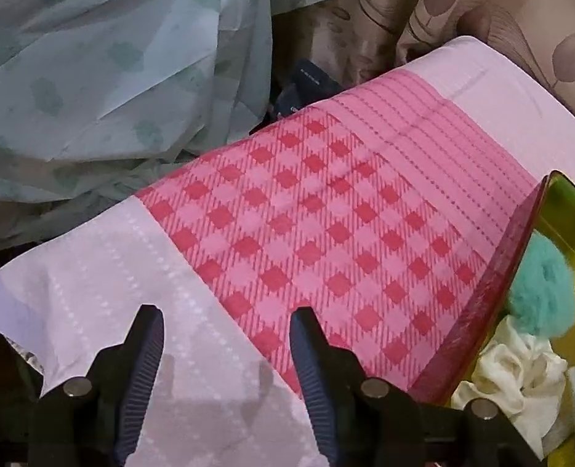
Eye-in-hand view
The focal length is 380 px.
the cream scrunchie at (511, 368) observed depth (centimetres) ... 17.6
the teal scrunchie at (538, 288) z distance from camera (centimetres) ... 20.1
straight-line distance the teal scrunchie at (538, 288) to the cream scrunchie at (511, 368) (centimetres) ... 5.7
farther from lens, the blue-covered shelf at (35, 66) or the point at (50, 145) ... point at (50, 145)
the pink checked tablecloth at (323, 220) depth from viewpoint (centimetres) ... 24.0
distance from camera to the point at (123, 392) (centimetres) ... 7.5
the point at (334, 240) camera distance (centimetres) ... 23.4
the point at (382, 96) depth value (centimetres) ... 32.1
